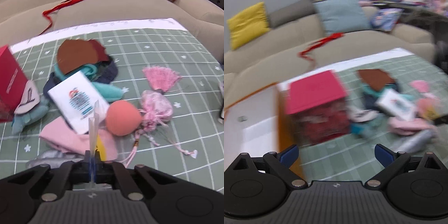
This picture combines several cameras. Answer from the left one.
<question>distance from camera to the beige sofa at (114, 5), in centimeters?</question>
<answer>Approximately 58cm.</answer>
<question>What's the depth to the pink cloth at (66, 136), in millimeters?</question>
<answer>Approximately 210mm.</answer>
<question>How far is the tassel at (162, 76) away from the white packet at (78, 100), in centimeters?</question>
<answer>Approximately 19cm.</answer>
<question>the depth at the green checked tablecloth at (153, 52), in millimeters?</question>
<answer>Approximately 356mm.</answer>
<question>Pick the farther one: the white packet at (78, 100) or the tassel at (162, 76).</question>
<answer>The tassel.</answer>
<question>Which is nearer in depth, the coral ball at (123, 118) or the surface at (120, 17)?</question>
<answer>The coral ball at (123, 118).</answer>
